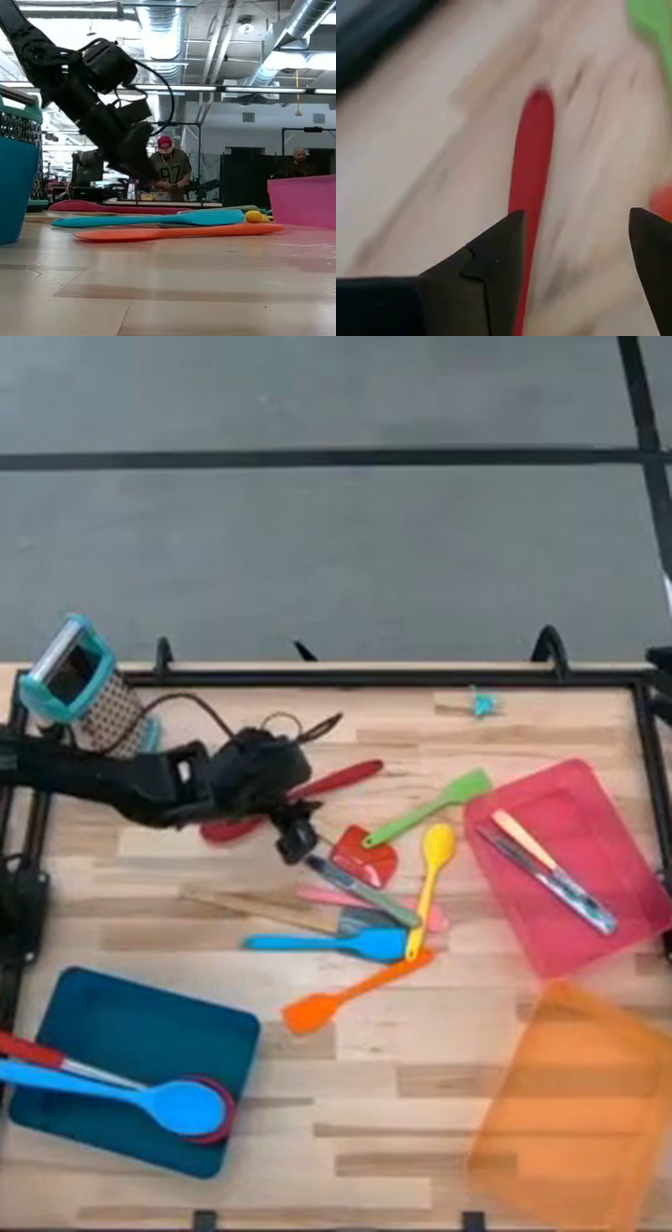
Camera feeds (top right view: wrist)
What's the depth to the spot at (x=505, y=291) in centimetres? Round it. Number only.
8
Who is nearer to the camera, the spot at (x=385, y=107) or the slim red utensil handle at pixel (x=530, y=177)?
slim red utensil handle at pixel (x=530, y=177)
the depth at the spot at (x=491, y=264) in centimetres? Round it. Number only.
7
